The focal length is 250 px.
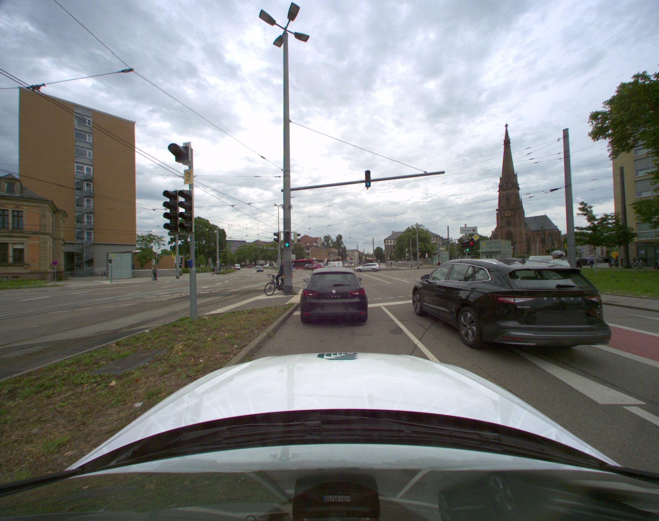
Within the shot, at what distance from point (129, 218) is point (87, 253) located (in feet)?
37.1

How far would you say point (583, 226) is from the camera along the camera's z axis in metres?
20.2

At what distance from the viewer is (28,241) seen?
105 feet

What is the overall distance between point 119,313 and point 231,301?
3.77m

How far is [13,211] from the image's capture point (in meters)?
31.2

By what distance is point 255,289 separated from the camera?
664 inches

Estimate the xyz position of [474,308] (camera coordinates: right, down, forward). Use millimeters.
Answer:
(2467, 869, 4347)

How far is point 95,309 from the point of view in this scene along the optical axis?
10053 millimetres

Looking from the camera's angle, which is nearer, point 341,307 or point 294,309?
point 341,307

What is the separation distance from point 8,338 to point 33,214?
41960 mm

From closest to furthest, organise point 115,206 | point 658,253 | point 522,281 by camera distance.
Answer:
point 522,281
point 658,253
point 115,206

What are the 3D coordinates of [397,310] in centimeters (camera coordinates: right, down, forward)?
(202, 163, 790)

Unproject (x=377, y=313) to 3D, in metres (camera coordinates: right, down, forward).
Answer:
(1.29, 1.61, 7.39)

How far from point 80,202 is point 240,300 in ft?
222

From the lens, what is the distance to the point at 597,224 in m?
19.2

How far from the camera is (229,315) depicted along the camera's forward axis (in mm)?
7222

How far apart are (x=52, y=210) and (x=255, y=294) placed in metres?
44.8

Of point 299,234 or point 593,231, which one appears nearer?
point 299,234

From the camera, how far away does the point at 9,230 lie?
3081 cm

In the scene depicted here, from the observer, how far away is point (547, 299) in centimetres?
348

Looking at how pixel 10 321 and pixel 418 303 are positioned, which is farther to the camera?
pixel 10 321

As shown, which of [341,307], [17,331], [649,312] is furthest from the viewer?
[649,312]

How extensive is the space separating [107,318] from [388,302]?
9.61 metres
